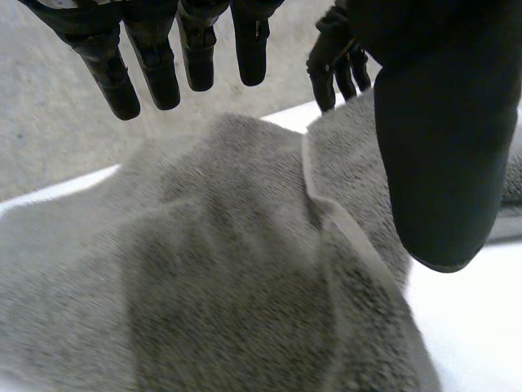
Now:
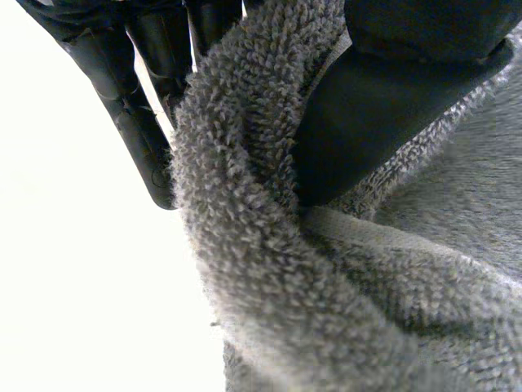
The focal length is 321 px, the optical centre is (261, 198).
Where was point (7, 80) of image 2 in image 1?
out of view
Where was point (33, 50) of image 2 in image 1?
out of view
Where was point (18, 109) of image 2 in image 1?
out of view
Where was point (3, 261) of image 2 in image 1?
out of view
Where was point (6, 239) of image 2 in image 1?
out of view
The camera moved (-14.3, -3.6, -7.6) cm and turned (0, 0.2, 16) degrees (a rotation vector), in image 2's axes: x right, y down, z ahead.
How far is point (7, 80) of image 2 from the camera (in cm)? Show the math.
Same point in image 1: out of view, so can't triangulate
Estimated depth ≈ 52.3 cm
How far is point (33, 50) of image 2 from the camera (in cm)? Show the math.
Same point in image 1: out of view, so can't triangulate
Estimated depth ≈ 53.4 cm
